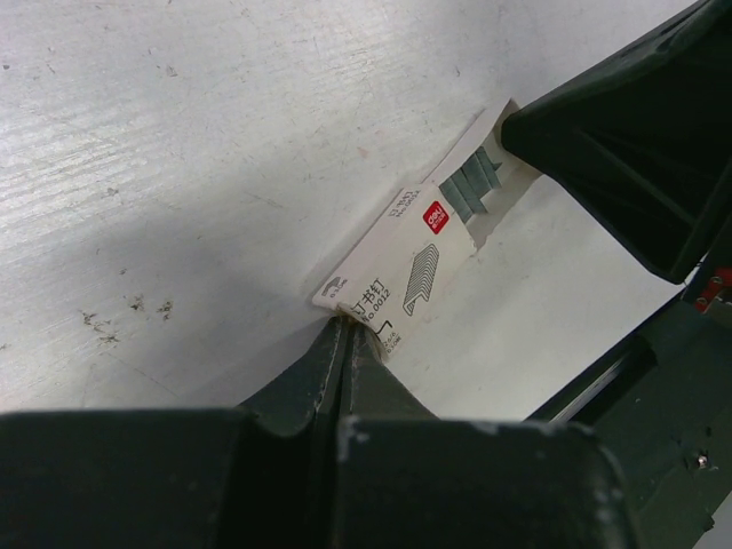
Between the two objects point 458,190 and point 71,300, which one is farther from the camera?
point 458,190

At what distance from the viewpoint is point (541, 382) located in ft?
0.668

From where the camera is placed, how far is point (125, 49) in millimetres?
116

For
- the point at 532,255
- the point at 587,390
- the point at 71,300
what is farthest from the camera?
the point at 587,390

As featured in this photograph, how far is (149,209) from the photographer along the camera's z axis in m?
0.122

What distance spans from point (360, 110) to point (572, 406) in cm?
18.0

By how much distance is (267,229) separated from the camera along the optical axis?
0.138 m

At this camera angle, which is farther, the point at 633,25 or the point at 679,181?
the point at 633,25

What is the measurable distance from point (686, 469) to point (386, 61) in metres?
0.289

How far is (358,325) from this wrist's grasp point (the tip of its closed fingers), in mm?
14

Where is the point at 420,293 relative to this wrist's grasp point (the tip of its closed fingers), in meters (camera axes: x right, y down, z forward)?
(0.023, -0.013, -0.004)

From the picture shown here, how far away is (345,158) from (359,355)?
7.0cm

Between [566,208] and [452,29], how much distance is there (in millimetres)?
91

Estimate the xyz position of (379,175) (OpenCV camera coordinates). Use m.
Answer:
(0.005, -0.036, 0.154)

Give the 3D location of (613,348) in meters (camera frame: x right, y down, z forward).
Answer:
(0.127, 0.035, 0.227)

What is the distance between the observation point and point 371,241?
147 mm

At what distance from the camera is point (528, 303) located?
194 mm

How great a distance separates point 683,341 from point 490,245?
0.164 metres

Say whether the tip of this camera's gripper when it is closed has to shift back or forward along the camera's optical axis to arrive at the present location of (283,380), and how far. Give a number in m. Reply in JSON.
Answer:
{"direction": "back", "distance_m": 0.056}

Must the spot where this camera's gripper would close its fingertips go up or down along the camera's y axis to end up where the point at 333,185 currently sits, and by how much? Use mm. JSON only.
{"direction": "up", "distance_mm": 48}

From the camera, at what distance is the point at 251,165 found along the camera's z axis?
0.440 ft

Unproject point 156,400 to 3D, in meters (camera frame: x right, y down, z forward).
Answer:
(-0.059, 0.035, 0.128)

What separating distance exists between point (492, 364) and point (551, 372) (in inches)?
1.51

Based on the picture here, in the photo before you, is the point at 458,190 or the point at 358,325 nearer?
the point at 358,325

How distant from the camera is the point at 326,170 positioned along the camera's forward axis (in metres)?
0.145

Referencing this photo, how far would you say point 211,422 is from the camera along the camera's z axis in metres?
0.033

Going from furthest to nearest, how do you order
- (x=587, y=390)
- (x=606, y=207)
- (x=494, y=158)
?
(x=587, y=390), (x=494, y=158), (x=606, y=207)
